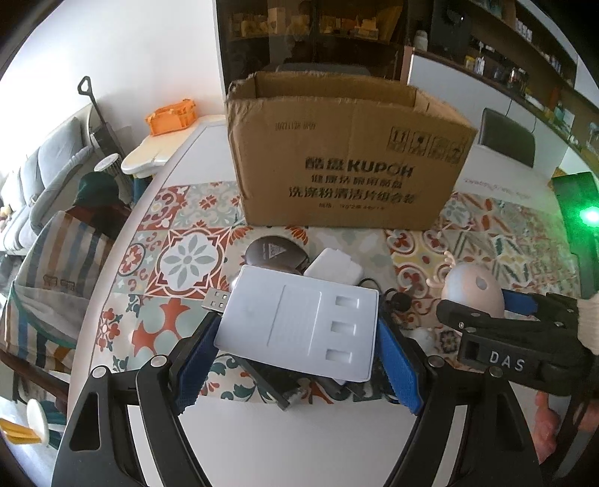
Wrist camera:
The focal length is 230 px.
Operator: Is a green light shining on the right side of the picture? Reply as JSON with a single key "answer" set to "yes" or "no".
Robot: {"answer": "yes"}
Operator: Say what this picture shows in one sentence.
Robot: A black gripper with blue pads holds a flat white object over a table with a patterned mat, in front of a cardboard box.
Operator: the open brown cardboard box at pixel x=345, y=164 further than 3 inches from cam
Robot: Yes
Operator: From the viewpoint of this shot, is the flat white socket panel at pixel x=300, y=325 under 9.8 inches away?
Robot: Yes
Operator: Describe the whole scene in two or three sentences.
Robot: A white table in a home is partly covered by a colourful tile-patterned mat, with a cardboard box and a pile of small items and cables on it. A gripper reaches in from the bottom and holds a flat white object, while another dark gripper marked DAS is on the right near a pale pink round object. Behind the table are a grey sofa, an orange basket and shelves with various items.
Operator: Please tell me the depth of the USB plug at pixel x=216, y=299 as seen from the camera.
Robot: Relative to the camera, the USB plug at pixel x=216, y=299 sits at a depth of 4.3 inches.
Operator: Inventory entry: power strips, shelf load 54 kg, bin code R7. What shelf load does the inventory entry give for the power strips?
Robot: 54 kg
